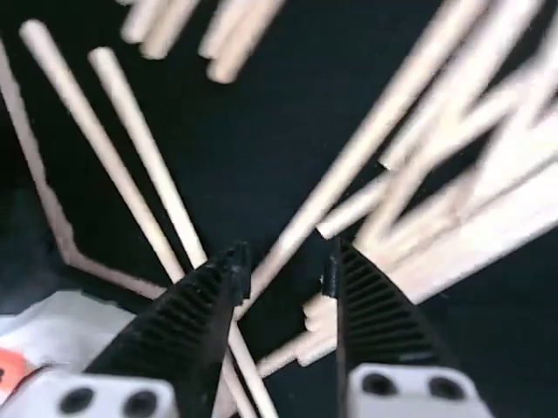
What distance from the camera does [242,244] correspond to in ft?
0.456

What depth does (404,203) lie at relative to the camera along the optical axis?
135 mm

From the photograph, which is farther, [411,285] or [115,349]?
[411,285]

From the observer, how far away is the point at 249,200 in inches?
5.42

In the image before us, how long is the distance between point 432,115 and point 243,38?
0.198 ft

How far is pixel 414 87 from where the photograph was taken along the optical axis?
11.8cm

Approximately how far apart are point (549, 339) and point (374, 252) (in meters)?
0.089

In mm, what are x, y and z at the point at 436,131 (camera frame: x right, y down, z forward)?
(50, -22, 122)

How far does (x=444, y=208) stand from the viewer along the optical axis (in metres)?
0.136

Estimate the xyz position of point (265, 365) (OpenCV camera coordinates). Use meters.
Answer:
(-0.004, 0.071, 0.173)

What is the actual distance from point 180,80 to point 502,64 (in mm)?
95

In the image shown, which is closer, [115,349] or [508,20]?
[115,349]

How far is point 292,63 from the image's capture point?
117 mm

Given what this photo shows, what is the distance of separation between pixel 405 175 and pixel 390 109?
2.3cm

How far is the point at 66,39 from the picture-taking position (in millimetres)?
118

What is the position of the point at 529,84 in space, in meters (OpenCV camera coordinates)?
(0.075, -0.035, 0.116)

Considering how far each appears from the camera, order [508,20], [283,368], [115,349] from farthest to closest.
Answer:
[283,368] → [508,20] → [115,349]

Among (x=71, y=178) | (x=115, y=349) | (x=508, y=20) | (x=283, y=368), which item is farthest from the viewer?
(x=283, y=368)

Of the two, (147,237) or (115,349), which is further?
(147,237)

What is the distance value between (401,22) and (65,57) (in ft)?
0.324

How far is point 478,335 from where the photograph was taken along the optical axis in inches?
6.45

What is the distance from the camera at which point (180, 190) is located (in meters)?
0.137

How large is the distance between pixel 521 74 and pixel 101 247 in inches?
5.97
